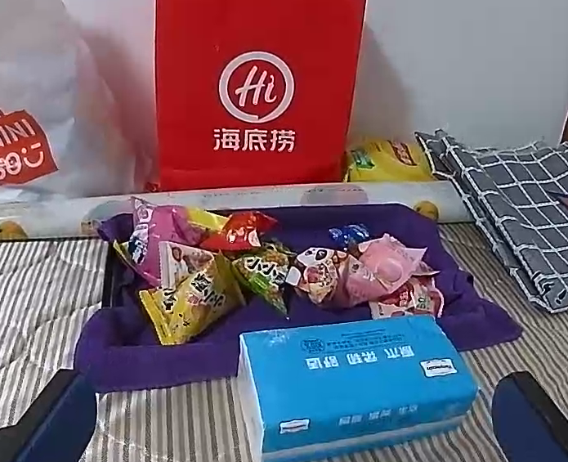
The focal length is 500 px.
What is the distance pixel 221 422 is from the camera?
0.350 m

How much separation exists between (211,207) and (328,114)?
175mm

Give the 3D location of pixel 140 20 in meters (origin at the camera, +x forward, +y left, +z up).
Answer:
(0.576, 0.182, 0.265)

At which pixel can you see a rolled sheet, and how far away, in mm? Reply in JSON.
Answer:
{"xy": [25, 223], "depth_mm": 505}

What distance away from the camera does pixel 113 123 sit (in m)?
0.557

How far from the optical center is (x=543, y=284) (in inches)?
18.84

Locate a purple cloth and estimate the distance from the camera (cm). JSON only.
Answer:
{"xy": [172, 361], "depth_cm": 36.3}

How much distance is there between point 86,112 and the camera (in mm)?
505

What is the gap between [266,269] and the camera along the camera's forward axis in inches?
17.61

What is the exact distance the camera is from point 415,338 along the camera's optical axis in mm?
355

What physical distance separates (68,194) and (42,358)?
0.217m

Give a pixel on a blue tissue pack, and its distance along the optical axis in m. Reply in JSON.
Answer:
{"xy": [357, 387], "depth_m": 0.315}

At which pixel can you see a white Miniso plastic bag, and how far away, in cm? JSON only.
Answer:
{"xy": [2, 100], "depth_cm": 44.9}

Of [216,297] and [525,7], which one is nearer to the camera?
[216,297]

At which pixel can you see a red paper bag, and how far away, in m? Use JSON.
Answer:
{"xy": [259, 83], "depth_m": 0.548}

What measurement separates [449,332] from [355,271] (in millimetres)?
102

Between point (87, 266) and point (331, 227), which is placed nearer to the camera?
point (87, 266)

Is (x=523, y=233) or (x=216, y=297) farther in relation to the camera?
(x=523, y=233)

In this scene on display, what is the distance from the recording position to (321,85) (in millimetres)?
557

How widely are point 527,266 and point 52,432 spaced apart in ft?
1.689

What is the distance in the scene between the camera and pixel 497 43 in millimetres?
677

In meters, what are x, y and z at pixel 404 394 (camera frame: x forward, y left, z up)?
(0.313, -0.079, -0.108)
